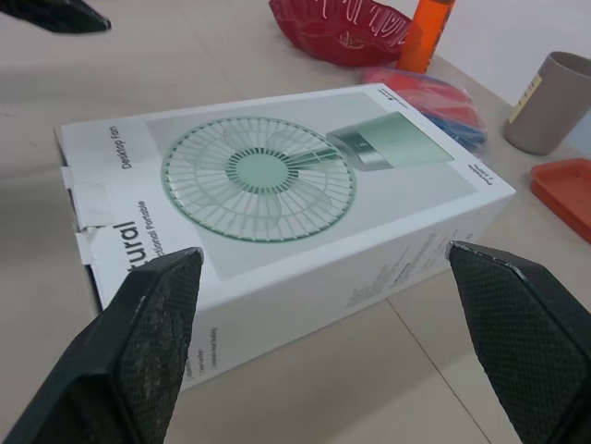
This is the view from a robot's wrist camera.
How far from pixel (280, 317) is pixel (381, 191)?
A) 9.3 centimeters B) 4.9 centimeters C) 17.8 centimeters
A
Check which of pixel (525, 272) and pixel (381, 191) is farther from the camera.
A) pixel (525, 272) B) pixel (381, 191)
B
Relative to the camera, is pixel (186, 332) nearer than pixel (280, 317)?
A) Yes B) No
A
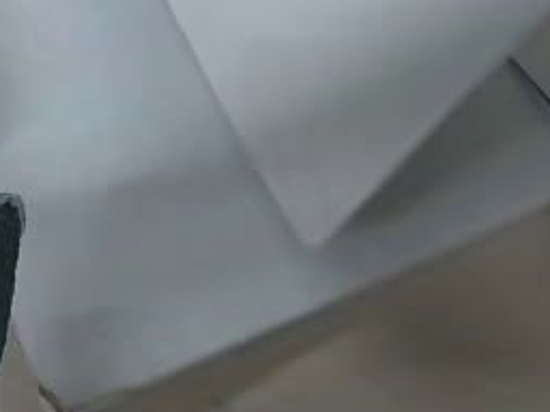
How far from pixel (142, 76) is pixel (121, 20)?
1.3 centimeters.
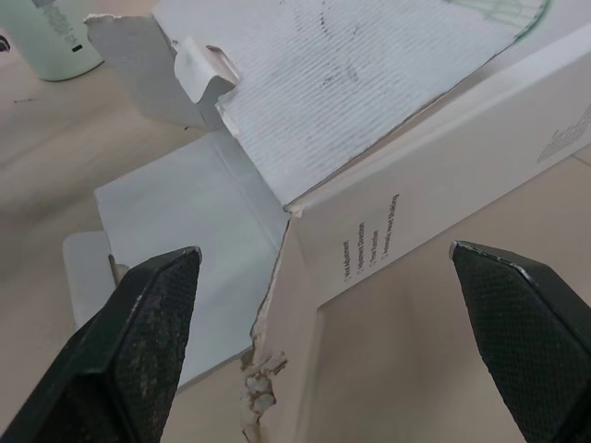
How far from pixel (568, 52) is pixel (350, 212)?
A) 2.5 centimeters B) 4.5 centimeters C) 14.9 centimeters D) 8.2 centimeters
D
